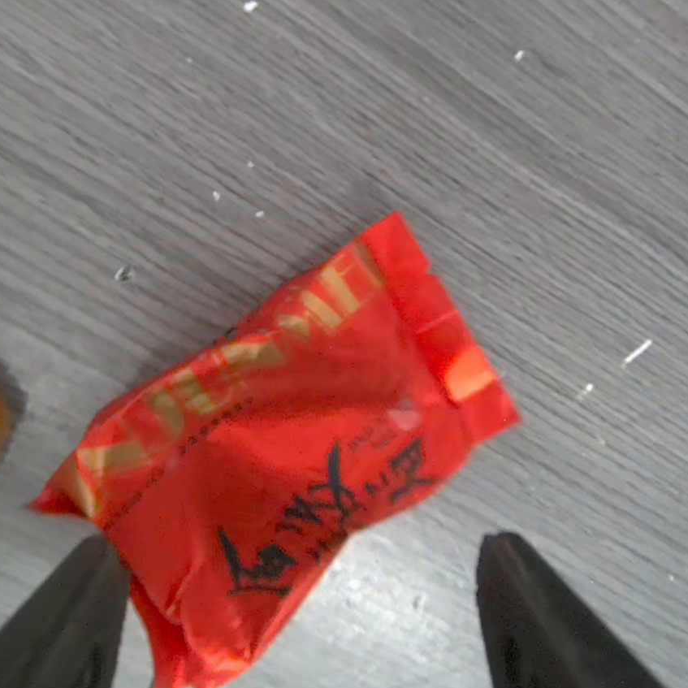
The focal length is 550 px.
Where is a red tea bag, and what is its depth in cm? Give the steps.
Position in the image: (333, 411)
Edge pixels: (130, 569), (472, 337)
Size in the image = √((472 − 130)² + (569 − 337)²) = 413 px
True size ≈ 8.0 cm
Depth = focal length × true size / size in the image = 550 × 8.0 / 413 = 10.7 cm
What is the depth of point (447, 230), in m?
0.137
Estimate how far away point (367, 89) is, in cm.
13.3
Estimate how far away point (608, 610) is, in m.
0.149
